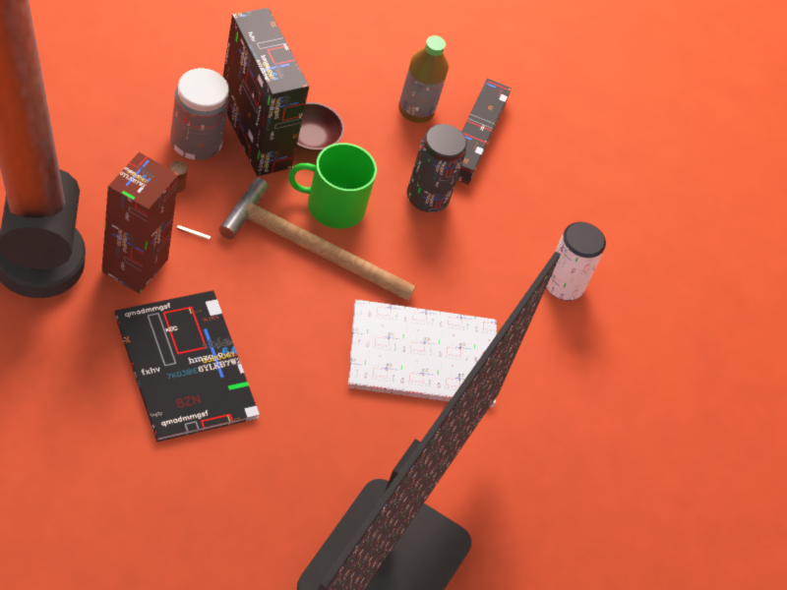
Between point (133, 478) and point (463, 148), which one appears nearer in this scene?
point (133, 478)

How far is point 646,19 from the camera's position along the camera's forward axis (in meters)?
3.040

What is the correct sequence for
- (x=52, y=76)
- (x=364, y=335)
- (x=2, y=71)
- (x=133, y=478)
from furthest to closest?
(x=52, y=76) → (x=364, y=335) → (x=133, y=478) → (x=2, y=71)

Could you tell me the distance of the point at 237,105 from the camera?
8.816 ft

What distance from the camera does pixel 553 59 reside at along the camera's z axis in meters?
2.944

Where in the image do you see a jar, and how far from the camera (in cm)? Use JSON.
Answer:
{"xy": [200, 114], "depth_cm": 259.1}

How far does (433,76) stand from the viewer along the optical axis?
8.923ft

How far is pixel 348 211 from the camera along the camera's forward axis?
2627 mm

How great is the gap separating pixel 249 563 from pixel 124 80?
2.807 ft

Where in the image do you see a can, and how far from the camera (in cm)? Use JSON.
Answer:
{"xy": [575, 260], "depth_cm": 257.3}

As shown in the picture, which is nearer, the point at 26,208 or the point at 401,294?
the point at 26,208

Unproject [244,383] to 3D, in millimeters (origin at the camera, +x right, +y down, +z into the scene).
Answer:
(-212, 126, 2461)

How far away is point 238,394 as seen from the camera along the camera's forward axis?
2.449 metres

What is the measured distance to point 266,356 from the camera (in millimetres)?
2507

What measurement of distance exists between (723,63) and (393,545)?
1.202 m

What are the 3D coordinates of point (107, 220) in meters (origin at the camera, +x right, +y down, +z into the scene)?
(-0.401, -0.104, 2.431)

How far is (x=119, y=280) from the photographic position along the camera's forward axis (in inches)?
99.56

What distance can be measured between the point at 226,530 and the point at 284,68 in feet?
2.273

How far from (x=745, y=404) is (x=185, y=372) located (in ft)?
2.761
